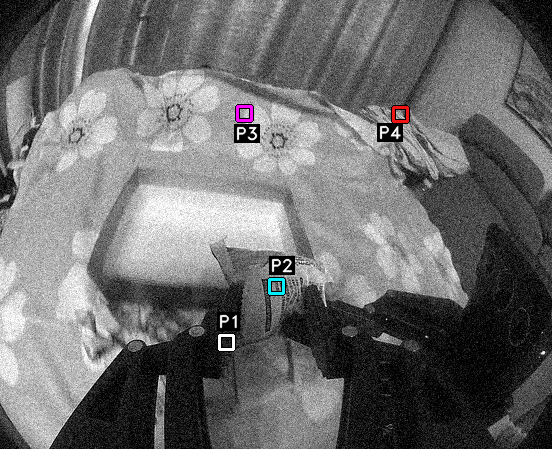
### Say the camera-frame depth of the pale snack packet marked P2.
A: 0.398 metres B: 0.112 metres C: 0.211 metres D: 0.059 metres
B: 0.112 metres

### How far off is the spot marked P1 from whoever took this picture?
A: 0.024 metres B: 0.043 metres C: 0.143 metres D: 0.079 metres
D: 0.079 metres

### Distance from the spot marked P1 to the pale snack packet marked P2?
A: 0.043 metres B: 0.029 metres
A: 0.043 metres

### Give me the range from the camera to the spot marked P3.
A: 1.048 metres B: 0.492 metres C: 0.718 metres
B: 0.492 metres

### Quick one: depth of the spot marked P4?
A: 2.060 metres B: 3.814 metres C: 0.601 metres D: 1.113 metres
C: 0.601 metres

